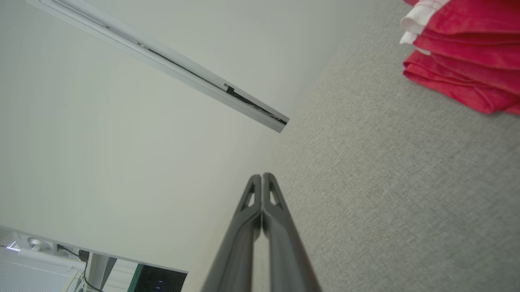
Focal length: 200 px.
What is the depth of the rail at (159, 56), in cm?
56.8
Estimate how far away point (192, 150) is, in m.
0.745
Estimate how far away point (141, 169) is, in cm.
76.1
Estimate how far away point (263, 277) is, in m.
0.247
